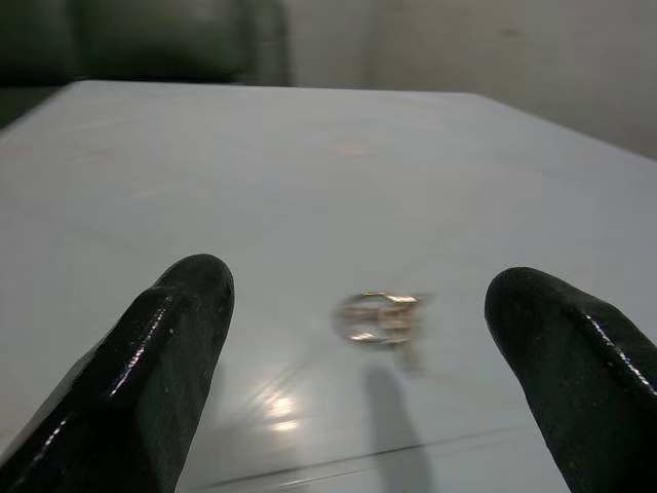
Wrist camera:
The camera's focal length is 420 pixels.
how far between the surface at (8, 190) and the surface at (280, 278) ~25.6 centimeters
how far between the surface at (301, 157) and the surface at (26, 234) ~26.3 centimeters
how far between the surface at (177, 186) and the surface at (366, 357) ~24.9 centimeters
